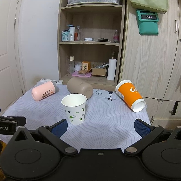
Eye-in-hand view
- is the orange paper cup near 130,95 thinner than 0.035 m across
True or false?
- False.
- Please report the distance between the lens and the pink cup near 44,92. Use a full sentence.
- Seen from the camera, the pink cup near 44,92 lies at a depth of 0.392 m.
